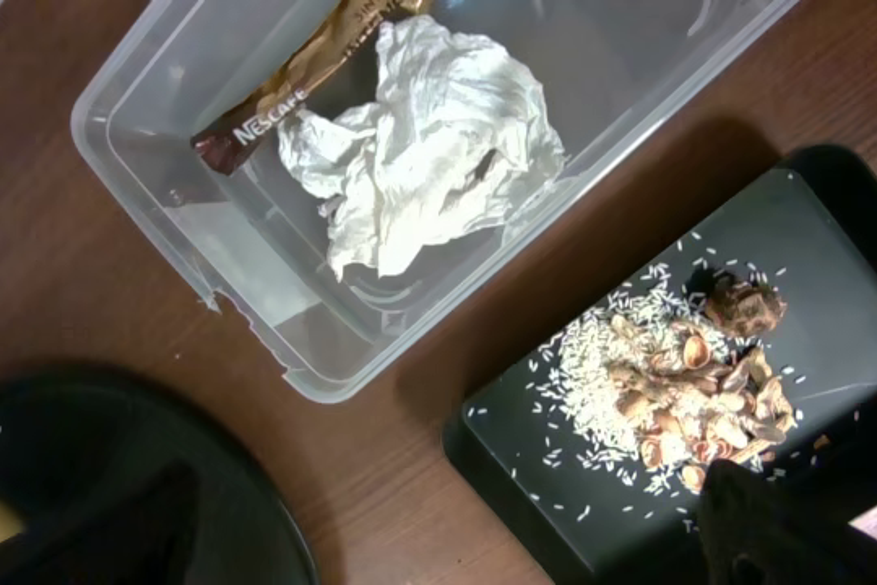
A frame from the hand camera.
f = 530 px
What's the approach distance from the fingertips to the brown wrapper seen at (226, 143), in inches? 9.2
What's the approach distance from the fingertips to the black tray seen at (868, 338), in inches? 7.8
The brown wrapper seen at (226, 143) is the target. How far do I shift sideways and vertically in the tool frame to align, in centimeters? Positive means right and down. [-12.7, -2.3]
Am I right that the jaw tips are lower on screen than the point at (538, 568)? No
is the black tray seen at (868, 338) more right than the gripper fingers Yes
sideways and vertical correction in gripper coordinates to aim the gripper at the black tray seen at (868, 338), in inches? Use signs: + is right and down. [9.8, 3.3]
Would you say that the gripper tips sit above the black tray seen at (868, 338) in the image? No
